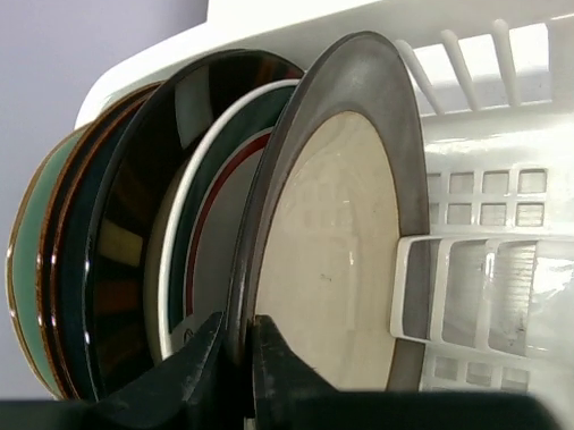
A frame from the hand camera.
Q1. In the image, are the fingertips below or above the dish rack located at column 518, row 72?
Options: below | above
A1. below

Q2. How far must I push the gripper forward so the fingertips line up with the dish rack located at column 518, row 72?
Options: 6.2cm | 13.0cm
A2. 13.0cm

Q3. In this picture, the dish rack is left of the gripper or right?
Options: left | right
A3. right

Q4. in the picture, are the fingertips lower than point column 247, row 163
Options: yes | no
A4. yes

